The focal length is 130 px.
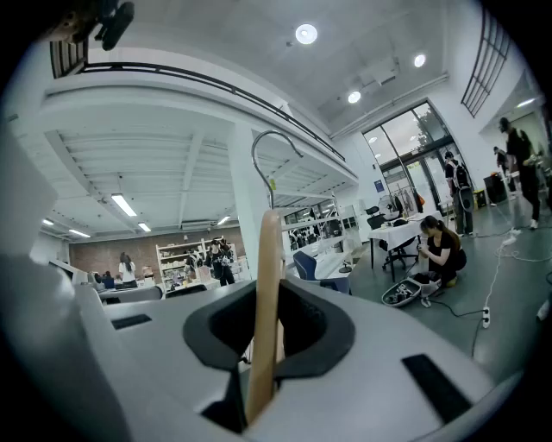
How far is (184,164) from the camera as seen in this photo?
1.94m

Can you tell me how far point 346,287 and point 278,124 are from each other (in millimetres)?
2239

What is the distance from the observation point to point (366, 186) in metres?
4.52

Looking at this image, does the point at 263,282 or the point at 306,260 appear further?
the point at 306,260

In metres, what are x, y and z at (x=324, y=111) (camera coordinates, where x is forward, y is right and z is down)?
(4.331, 2.062, -4.363)

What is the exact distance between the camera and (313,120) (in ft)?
13.83

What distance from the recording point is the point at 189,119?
3.348ft

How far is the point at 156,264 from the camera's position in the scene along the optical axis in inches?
149.89

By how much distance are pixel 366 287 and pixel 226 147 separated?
3075 mm

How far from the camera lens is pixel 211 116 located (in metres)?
1.08

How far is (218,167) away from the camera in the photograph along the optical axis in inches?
93.62

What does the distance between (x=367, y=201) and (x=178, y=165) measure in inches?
235.50

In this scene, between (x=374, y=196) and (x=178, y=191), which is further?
(x=374, y=196)

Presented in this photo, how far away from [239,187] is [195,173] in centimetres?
173.3

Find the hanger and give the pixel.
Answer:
(265, 284)

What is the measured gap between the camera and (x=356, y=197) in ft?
15.80

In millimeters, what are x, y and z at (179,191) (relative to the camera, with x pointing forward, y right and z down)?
(2362, -1987, -551)

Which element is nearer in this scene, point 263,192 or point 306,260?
point 263,192
